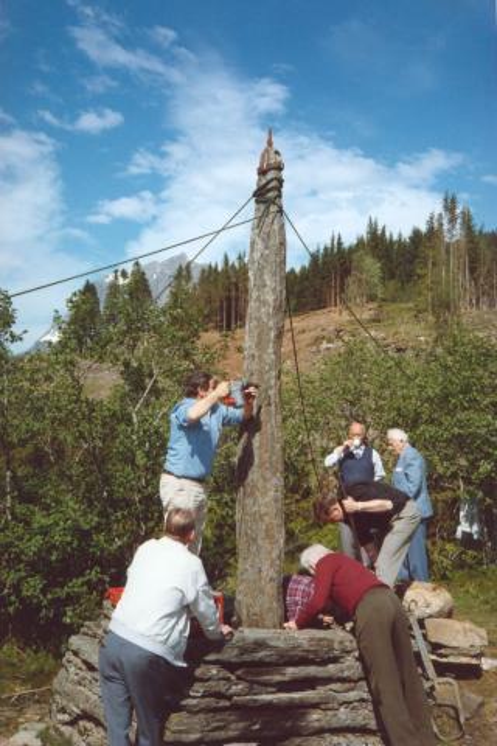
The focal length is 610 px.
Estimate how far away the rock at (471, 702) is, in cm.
636.7
